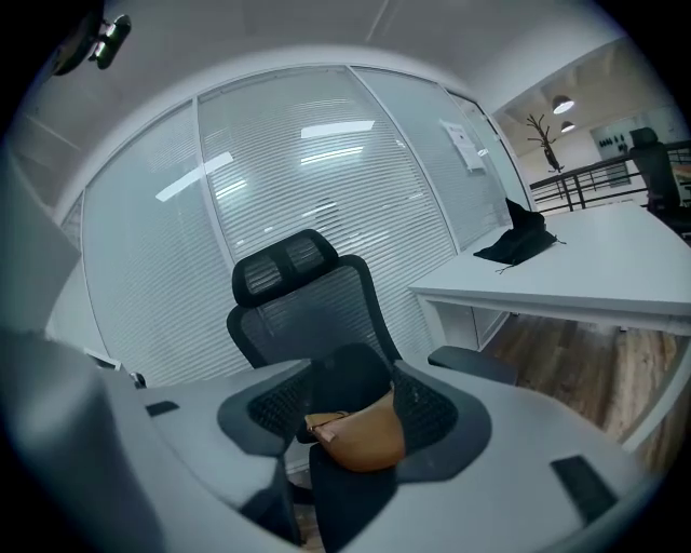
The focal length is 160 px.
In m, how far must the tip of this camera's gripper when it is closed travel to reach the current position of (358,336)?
0.45

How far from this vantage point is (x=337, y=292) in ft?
1.85

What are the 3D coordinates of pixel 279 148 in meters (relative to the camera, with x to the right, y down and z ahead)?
(-0.323, -0.613, 0.620)

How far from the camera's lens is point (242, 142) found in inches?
22.52

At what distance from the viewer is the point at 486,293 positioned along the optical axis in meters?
0.38

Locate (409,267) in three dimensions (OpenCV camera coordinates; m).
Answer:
(0.307, -0.053, 0.775)

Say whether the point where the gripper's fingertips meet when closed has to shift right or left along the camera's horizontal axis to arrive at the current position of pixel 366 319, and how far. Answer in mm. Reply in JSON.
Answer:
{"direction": "right", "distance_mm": 73}

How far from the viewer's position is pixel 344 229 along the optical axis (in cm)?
69.6

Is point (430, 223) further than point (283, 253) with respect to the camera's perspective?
Yes

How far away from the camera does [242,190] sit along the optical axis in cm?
58.3

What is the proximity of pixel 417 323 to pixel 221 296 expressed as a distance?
90.3 centimetres

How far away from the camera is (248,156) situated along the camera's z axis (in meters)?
0.58

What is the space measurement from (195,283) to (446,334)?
1290mm

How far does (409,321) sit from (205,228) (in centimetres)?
102.4

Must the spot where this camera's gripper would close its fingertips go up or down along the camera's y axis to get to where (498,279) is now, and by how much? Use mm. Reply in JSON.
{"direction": "up", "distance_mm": 49}

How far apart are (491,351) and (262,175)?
177.1 centimetres

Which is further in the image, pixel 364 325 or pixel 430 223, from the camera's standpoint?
pixel 430 223

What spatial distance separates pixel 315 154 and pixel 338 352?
33.66 inches

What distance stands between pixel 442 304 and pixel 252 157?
3.999ft

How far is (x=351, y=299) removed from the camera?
0.56 meters

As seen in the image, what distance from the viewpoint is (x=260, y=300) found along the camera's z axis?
508 mm

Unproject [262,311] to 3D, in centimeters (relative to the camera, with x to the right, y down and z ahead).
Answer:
(-28.8, 11.5, 51.5)

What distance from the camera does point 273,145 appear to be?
61.3 centimetres

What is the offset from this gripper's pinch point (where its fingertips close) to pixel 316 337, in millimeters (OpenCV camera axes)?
(-94, 144, 410)

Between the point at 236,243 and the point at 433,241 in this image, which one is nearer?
the point at 236,243
